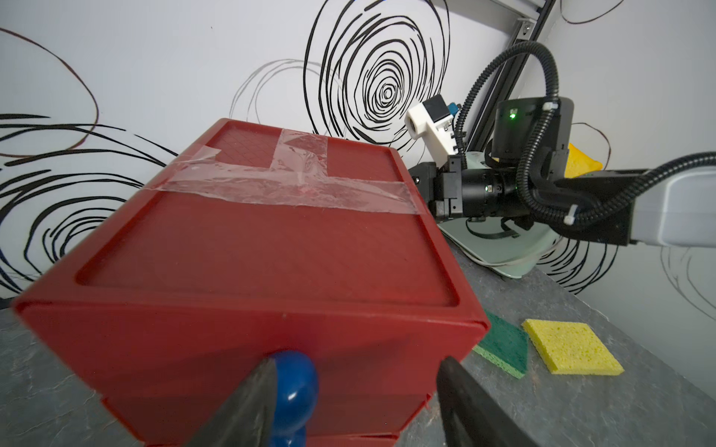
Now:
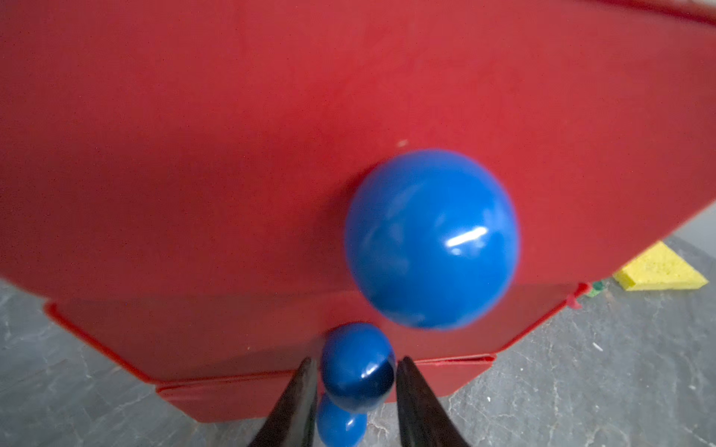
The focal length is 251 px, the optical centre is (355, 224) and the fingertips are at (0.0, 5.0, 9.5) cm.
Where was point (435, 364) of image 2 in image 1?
[350, 438]
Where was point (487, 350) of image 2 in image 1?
[390, 430]
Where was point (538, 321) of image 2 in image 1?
[415, 412]
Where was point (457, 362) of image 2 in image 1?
[367, 438]
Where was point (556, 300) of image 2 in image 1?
[418, 401]
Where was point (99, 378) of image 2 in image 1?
[96, 430]
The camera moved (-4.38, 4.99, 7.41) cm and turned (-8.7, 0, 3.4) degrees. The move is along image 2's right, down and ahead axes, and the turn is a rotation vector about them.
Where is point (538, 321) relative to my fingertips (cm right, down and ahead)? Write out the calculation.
In image 1: (415, 412)
Lens distortion: small
With the camera's turn undone = (415, 412) rotated by (8.7, 0, -3.4) degrees = (418, 355)
Disparity in x = 418 - 538 = -120 px
Pixels from centre = 418 - 355 = 63 px
Depth = (focal length * move right - pixels from centre * move ahead) / disparity = (251 * (-4.38) - 63 * 7.41) / (-120) = (-1099.38 - 466.83) / (-120) = -1566.21 / (-120) = 13.1 cm
Right of the camera: about 9.6 cm
Down from the camera: about 4.7 cm
From the fingertips = (right, down, depth) - fingertips = (9.6, 4.7, 13.1) - (0.0, 5.0, 9.5) = (9.6, -0.3, 3.6) cm
Would closing now pinch that exact spot? no
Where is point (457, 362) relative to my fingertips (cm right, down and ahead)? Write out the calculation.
In image 1: (367, 438)
Lens distortion: small
With the camera's turn undone = (367, 438) rotated by (8.7, 0, -3.4) degrees = (376, 378)
Disparity in x = 376 - 457 = -81 px
Pixels from centre = 376 - 355 = 21 px
Depth = (focal length * move right - pixels from centre * move ahead) / disparity = (251 * (-4.38) - 21 * 7.41) / (-81) = (-1099.38 - 155.61) / (-81) = -1254.99 / (-81) = 15.5 cm
Right of the camera: about 6.3 cm
Down from the camera: about 7.9 cm
From the fingertips = (right, down, depth) - fingertips = (6.3, 7.9, 15.5) - (0.0, 5.0, 9.5) = (6.3, 2.9, 6.0) cm
Would closing now pinch that exact spot? no
